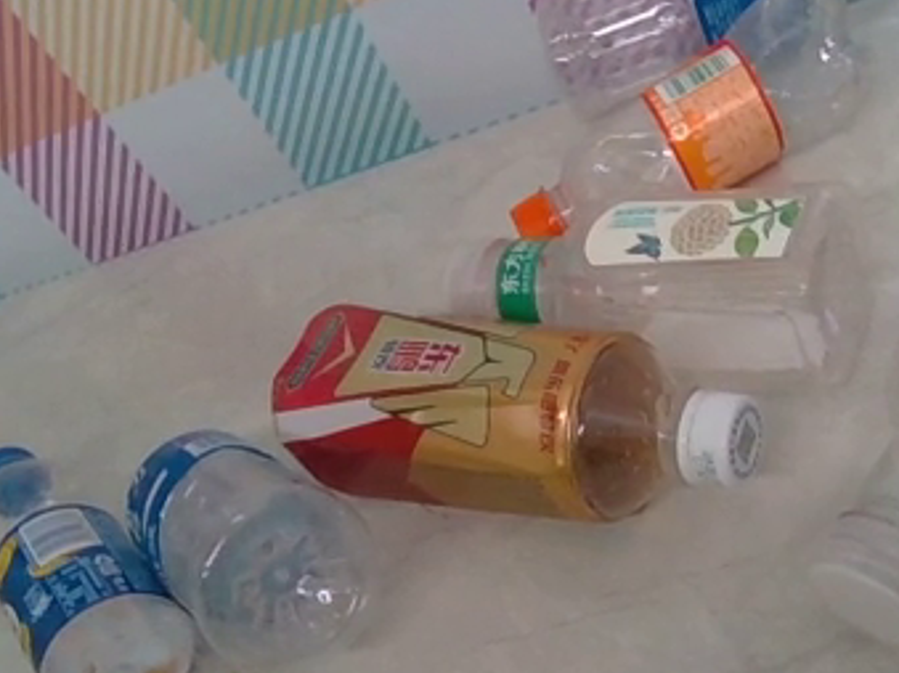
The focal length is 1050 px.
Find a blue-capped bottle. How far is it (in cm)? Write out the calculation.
Location: (104, 637)
Edge pixels: (28, 651), (161, 585)
Size in the image = √((161 - 28)² + (651 - 585)²) = 148 px
Actual size ≈ 5.2 cm
Distance from the camera = focal length · actual size / size in the image = 1050 · 5.2 / 148 = 36.9 cm
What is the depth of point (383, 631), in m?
0.391
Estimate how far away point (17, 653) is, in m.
0.474
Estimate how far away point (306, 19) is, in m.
0.549
